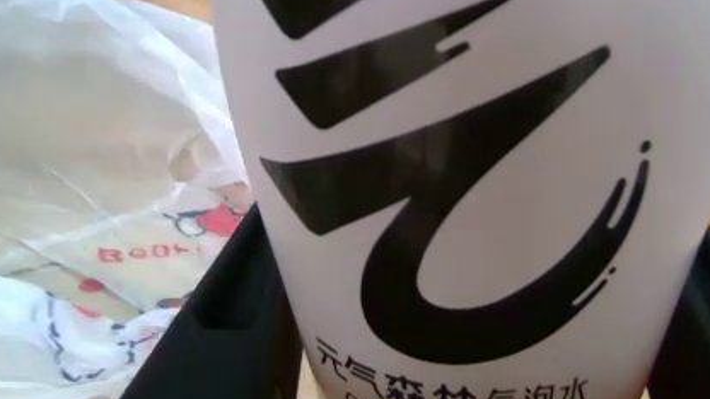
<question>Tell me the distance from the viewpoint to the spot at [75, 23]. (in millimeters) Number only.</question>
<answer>394</answer>
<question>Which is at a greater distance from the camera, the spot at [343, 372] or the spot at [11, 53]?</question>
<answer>spot at [11, 53]</answer>
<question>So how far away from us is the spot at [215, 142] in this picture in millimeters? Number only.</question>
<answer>451</answer>
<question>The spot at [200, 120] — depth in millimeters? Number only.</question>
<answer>450</answer>
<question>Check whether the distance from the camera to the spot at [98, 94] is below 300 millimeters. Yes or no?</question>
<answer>no</answer>
